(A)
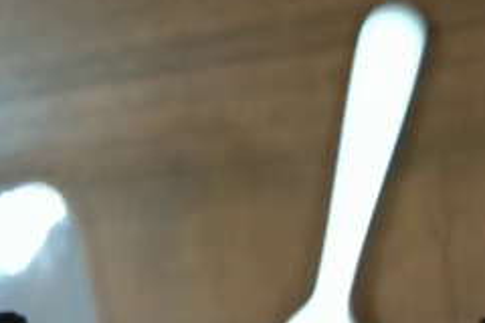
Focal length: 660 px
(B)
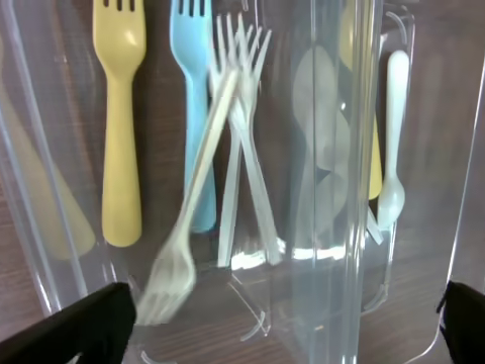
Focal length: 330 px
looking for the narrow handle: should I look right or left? left
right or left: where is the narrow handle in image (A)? right
